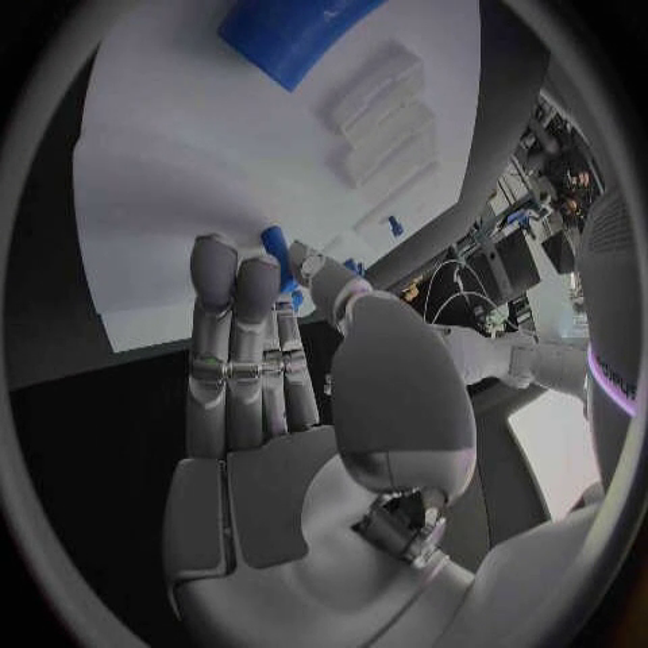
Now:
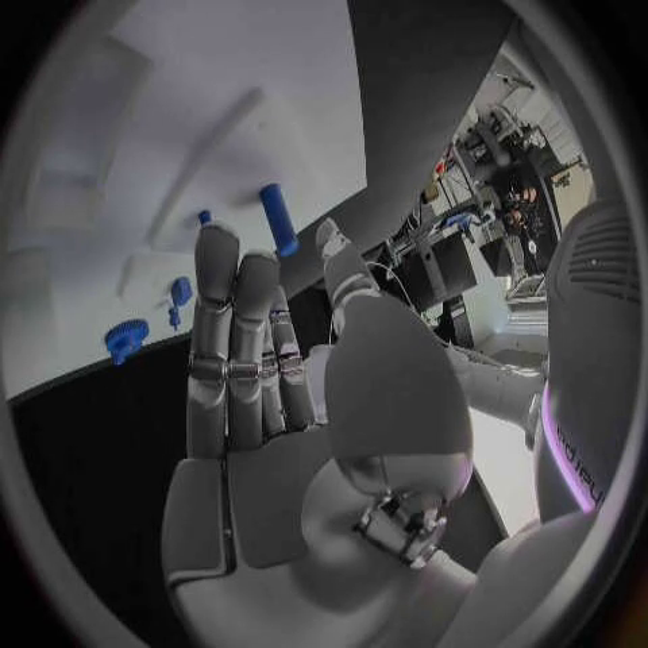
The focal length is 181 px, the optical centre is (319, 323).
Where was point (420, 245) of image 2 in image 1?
[484, 244]
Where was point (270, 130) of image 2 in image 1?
[431, 177]
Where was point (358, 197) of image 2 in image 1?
[450, 211]
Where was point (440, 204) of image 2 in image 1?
[499, 202]
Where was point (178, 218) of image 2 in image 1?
[379, 215]
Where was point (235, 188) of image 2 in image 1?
[407, 204]
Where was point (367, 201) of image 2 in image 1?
[454, 212]
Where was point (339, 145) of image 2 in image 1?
[452, 181]
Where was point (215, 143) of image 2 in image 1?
[412, 181]
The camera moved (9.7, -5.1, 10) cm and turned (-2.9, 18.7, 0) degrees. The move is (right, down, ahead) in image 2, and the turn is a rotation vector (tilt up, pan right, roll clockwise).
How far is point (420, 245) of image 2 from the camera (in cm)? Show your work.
Same point in image 1: (484, 244)
Lens distortion: too large to triangulate
Depth ≈ 96.8 cm
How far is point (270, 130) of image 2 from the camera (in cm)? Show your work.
Same point in image 1: (431, 177)
Lens distortion: too large to triangulate
Depth ≈ 7.8 cm
